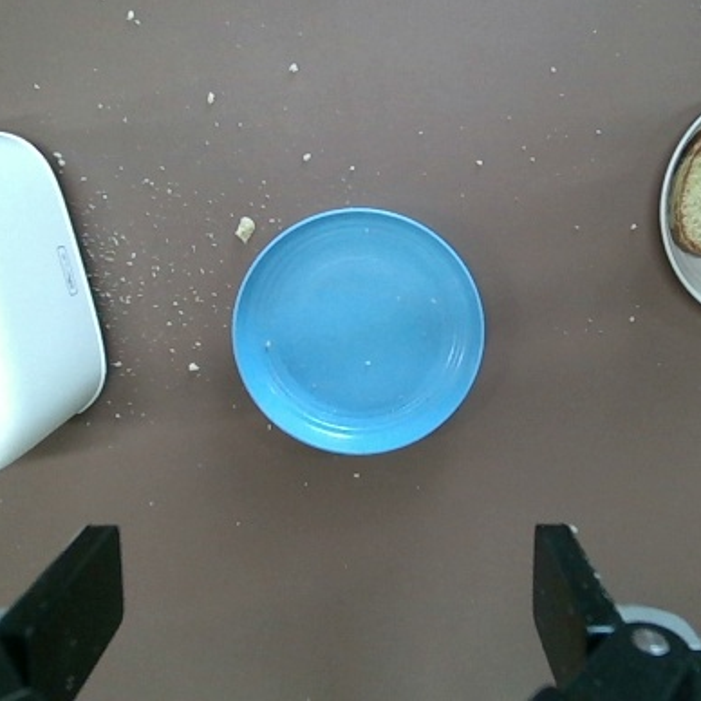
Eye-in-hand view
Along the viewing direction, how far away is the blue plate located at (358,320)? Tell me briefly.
Roughly 567 mm.

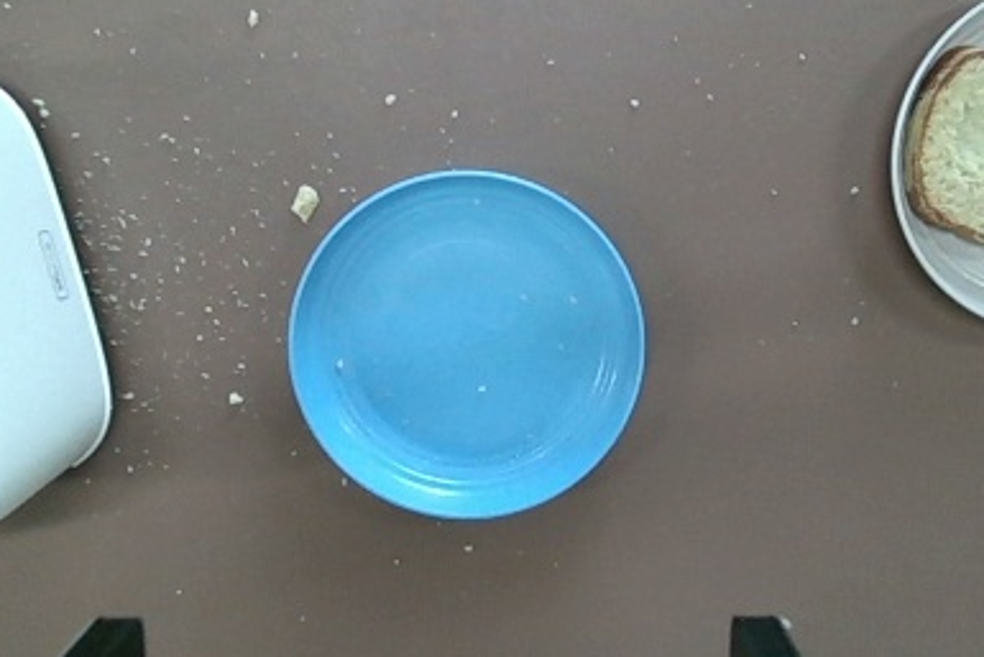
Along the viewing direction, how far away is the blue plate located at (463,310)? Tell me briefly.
Roughly 565 mm.

